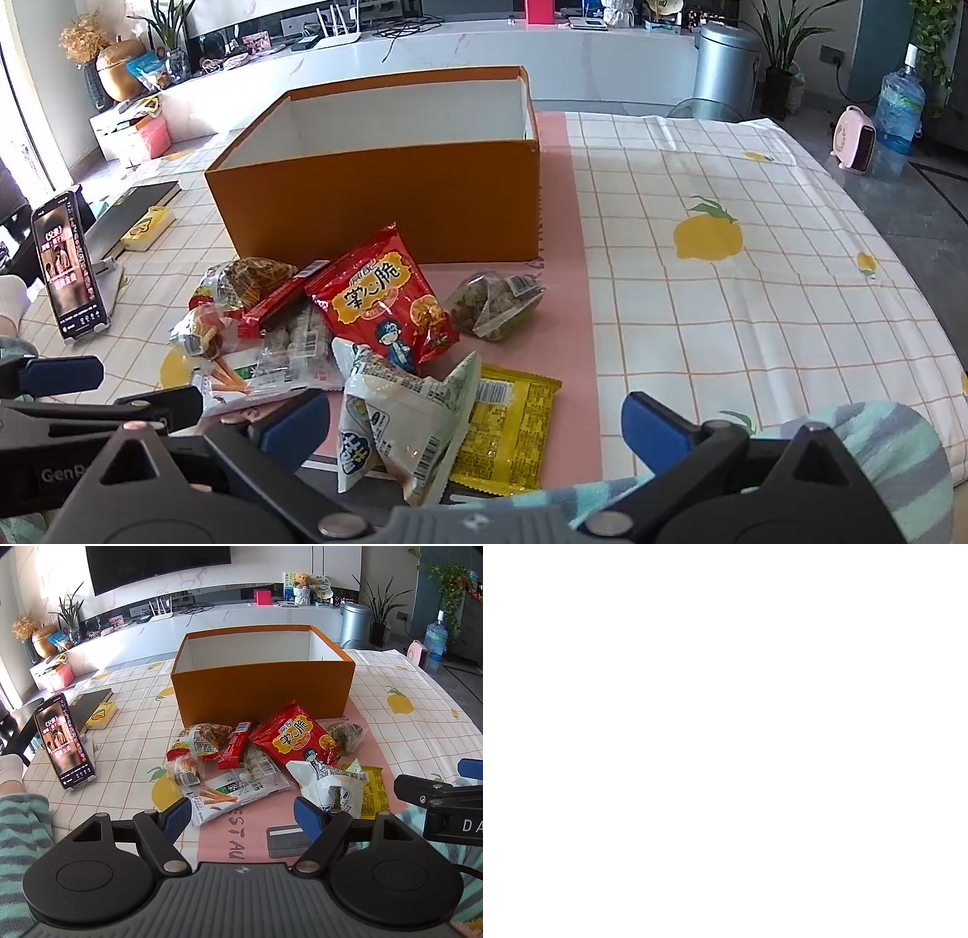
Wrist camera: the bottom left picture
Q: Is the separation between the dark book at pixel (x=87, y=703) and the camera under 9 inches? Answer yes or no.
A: no
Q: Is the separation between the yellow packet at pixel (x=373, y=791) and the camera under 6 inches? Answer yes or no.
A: no
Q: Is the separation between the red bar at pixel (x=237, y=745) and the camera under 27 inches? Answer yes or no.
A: yes
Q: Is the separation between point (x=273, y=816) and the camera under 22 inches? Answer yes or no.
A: yes
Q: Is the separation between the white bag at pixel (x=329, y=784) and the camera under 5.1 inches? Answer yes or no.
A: no
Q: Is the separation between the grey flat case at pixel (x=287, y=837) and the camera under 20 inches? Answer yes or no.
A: yes
